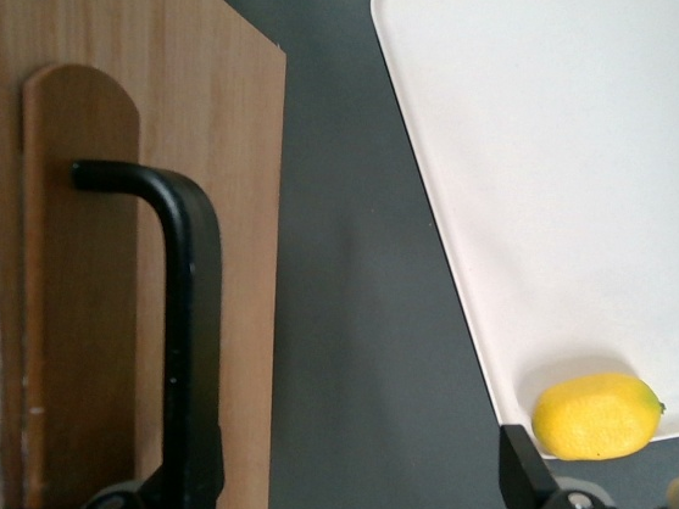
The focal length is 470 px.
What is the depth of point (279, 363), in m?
0.409
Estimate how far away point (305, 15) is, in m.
0.372
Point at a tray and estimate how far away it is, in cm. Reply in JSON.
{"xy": [588, 118], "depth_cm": 32.4}
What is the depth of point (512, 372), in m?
0.352
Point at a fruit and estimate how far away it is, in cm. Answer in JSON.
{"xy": [597, 417], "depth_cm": 29.9}
